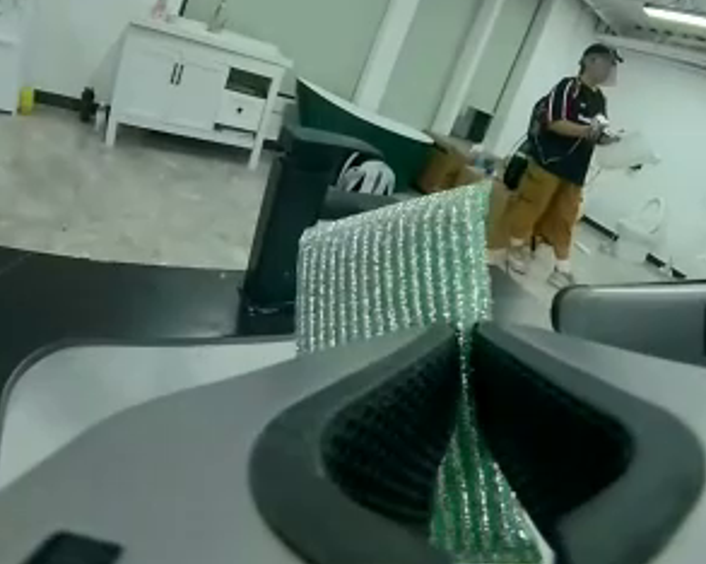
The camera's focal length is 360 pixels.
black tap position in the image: Black tap not found
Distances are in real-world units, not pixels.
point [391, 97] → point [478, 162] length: 1.02 meters
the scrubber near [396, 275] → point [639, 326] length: 0.09 meters
